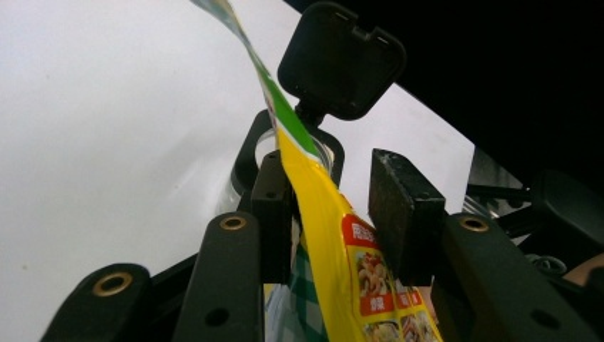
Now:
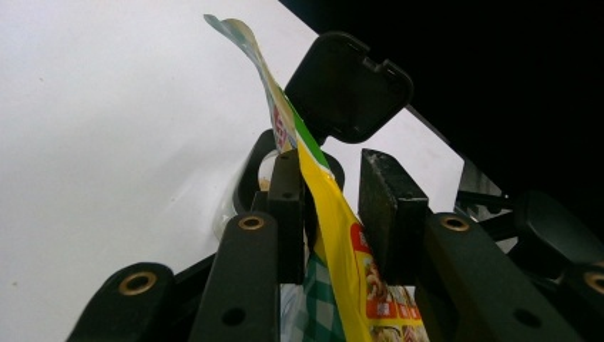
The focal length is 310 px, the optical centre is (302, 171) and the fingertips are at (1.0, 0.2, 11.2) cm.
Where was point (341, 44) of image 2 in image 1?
[329, 15]
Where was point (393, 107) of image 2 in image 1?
[388, 77]
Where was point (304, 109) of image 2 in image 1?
[299, 87]
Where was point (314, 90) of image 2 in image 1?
[306, 65]
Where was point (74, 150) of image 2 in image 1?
[80, 142]
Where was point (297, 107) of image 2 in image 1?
[290, 89]
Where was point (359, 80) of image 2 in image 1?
[351, 51]
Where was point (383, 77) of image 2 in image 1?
[375, 46]
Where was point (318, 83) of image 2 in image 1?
[310, 57]
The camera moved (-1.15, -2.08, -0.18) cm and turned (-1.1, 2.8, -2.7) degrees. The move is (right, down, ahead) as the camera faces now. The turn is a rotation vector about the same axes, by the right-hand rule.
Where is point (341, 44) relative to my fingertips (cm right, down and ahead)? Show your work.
Same point in image 1: (329, 15)
Lens distortion: small
Corrected for the turn = (329, 15) rotated by (1.1, -2.8, 2.7) degrees = (321, 9)
Disparity in y = 9 - 44 = -35 px
Pixels from centre = 9 - 171 = -162 px
Depth = (focal length × move down - pixels from centre × move ahead) / disparity = (310 × (-2.08) - (-162) × (-0.18)) / (-35) = (-644.8 - 29.16) / (-35) = -673.96 / (-35) = 19.3 cm
Right of the camera = (x - centre x) × depth / focal length = (341 - 302) × 19.3 / 310 = 2.4 cm
Down from the camera = (y - centre y) × depth / focal length = (44 - 171) × 19.3 / 310 = -7.9 cm
Offset = (right, down, depth) - fingertips = (2.4, -7.9, 19.3) - (1.0, 0.2, 11.2) = (1.4, -8.1, 8.1) cm
Between the fingers? no
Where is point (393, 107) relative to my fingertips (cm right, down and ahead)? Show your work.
Same point in image 1: (388, 77)
Lens distortion: small
Corrected for the turn = (388, 77) rotated by (1.1, -2.8, 2.7) degrees = (377, 75)
Disparity in y = 75 - 107 = -32 px
Pixels from centre = 75 - 171 = -96 px
Depth = (focal length × move down - pixels from centre × move ahead) / disparity = (310 × (-2.08) - (-96) × (-0.18)) / (-32) = (-644.8 - 17.28) / (-32) = -662.08 / (-32) = 20.7 cm
Right of the camera = (x - centre x) × depth / focal length = (393 - 302) × 20.7 / 310 = 6.1 cm
Down from the camera = (y - centre y) × depth / focal length = (107 - 171) × 20.7 / 310 = -4.3 cm
Offset = (right, down, depth) - fingertips = (6.1, -4.3, 20.7) - (1.0, 0.2, 11.2) = (5.1, -4.5, 9.5) cm
Between the fingers? no
